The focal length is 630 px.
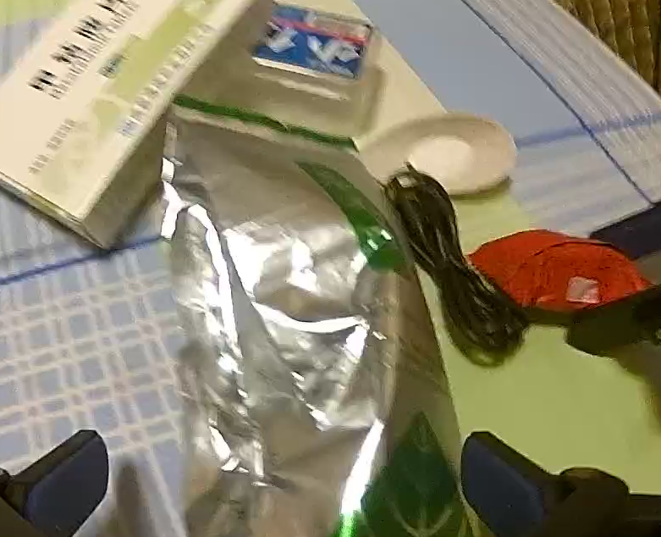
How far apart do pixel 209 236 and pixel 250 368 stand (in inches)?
1.31

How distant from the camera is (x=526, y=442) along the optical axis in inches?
7.61

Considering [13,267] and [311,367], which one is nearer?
[311,367]

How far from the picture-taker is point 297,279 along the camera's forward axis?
0.139m

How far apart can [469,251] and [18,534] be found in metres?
0.198

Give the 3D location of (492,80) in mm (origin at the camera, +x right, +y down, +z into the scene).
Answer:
(86, -99, 317)

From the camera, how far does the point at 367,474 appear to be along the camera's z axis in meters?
0.121

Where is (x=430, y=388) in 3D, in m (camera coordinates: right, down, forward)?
(0.022, 0.026, 0.134)

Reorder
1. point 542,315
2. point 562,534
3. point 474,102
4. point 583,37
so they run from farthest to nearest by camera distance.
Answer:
point 583,37, point 474,102, point 542,315, point 562,534

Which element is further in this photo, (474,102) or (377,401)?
(474,102)

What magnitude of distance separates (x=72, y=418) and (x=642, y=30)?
2.672ft

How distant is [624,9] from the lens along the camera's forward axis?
2.406 ft

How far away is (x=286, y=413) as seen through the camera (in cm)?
12.8

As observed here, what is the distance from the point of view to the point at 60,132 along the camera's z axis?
0.204 m

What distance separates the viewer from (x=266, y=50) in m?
0.249

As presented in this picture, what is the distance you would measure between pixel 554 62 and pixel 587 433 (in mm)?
231

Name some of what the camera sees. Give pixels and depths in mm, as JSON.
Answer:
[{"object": "silver foil pouch", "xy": [282, 324], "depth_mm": 135}, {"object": "white medicine box", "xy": [121, 87], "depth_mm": 210}]

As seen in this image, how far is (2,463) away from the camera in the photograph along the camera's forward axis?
6.39 inches
